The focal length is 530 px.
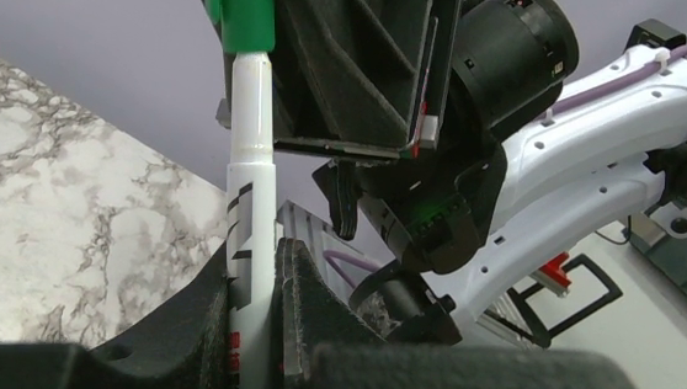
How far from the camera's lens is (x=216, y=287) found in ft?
0.338

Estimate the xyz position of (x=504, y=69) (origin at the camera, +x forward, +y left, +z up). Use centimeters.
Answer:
(26.7, -7.7, 6.1)

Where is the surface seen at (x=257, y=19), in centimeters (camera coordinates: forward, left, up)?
(10.7, 1.8, 3.6)

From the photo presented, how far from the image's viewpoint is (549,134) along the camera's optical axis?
1.169 feet

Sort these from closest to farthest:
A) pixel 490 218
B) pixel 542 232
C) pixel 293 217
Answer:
pixel 490 218, pixel 542 232, pixel 293 217

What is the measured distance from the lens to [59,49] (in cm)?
60.2

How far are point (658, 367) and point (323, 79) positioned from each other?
2.579 meters

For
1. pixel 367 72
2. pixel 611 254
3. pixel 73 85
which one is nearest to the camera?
pixel 367 72

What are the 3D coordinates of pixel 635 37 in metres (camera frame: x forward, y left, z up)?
(0.413, -0.214, 0.116)

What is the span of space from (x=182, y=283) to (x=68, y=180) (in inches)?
5.76

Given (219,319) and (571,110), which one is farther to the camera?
(571,110)

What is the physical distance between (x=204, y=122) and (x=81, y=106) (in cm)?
15.1

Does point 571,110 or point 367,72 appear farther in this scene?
point 571,110

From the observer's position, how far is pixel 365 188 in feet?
0.968

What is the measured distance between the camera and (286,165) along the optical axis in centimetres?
72.3

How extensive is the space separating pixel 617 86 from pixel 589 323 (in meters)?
2.393

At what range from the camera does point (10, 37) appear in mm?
583

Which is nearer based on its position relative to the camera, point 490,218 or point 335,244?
point 490,218

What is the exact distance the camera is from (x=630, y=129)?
0.376 metres

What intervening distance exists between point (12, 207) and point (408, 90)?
14.85 inches

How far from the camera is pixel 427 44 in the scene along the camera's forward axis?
0.179 m

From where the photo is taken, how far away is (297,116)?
0.160 metres

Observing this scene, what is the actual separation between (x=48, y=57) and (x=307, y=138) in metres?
0.570
